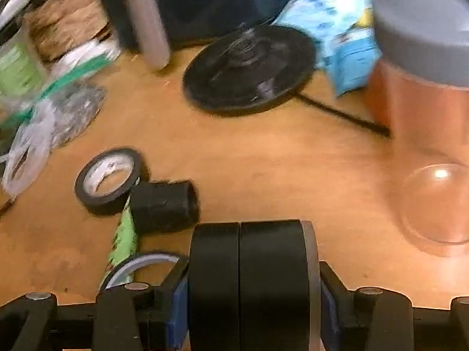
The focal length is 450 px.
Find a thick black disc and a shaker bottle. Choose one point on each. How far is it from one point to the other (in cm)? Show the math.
Thick black disc: pixel (250, 70), depth ≈ 45.3 cm
Shaker bottle: pixel (463, 17), depth ≈ 16.0 cm
Gap across the image ≈ 9.4 cm
Depth gap = 45.3 − 16.0 = 29.3 cm
Total distance = √(gap across the image² + depth gap²) = √(9.4² + 29.3²) = 30.8 cm
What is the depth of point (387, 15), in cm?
18.4
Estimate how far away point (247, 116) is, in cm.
44.0
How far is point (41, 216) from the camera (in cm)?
41.5
